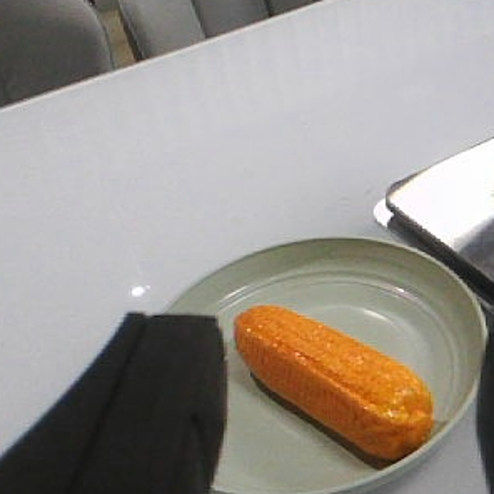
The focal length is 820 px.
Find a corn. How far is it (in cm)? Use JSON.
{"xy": [367, 398], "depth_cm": 39.6}
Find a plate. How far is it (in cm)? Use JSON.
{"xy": [381, 292], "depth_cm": 51.3}
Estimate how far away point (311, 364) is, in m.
0.420
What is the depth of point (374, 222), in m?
0.594
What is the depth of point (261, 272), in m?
0.530
